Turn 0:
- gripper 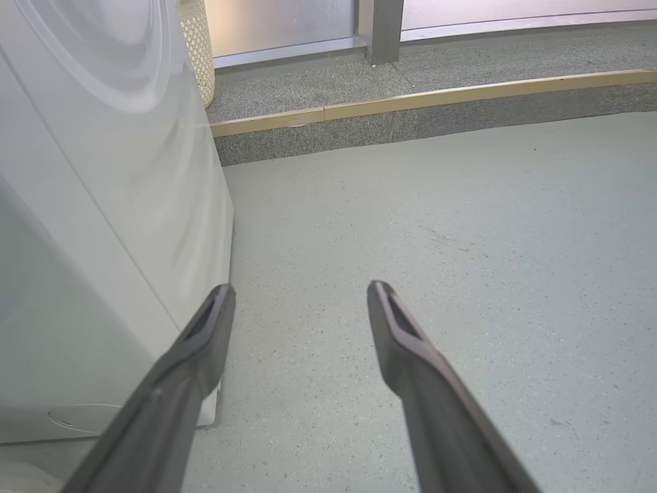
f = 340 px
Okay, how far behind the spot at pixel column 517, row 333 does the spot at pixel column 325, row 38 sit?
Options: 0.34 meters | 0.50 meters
0.50 meters
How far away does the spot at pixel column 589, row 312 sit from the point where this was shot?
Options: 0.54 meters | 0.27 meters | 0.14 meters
0.54 meters
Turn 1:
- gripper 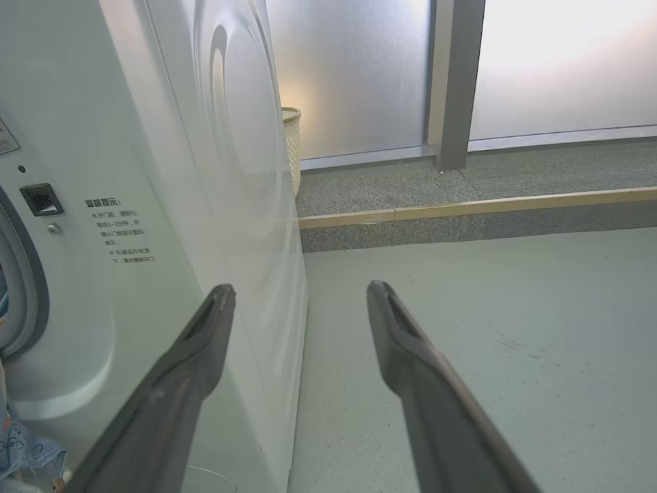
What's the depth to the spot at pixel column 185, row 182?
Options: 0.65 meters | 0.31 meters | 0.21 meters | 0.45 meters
0.21 meters
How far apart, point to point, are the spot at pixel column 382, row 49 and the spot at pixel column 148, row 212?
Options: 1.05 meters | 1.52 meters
1.05 meters
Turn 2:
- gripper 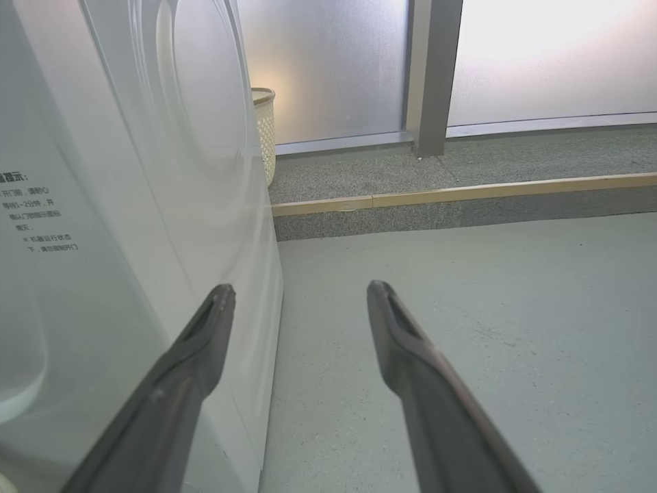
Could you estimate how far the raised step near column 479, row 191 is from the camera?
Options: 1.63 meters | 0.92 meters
0.92 meters
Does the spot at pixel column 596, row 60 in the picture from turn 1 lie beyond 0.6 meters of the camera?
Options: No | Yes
Yes
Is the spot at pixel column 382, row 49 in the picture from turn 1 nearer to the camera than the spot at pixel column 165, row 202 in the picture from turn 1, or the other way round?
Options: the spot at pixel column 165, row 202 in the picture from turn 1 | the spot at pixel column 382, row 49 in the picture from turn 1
the spot at pixel column 165, row 202 in the picture from turn 1
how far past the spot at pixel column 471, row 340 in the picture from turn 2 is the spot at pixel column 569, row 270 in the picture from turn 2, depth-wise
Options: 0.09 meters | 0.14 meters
0.14 meters
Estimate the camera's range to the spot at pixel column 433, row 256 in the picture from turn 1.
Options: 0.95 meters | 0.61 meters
0.95 meters
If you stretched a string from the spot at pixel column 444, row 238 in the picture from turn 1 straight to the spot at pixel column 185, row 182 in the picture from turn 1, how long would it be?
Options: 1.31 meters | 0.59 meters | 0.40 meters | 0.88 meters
0.88 meters
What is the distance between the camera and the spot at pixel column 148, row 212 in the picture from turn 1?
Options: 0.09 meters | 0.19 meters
0.19 meters
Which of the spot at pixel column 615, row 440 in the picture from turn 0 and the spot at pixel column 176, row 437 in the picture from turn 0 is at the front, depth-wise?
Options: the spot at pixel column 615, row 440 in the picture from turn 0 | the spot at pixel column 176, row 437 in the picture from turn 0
the spot at pixel column 176, row 437 in the picture from turn 0
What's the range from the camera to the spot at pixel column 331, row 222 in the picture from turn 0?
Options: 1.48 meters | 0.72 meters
0.72 meters
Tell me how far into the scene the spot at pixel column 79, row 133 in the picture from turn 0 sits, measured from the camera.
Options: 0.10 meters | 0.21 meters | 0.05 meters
0.21 meters
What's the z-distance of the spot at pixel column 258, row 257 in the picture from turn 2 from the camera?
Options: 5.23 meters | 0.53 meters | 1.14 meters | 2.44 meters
0.53 meters
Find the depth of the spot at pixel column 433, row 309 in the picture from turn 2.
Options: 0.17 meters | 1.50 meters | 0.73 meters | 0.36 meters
0.73 meters
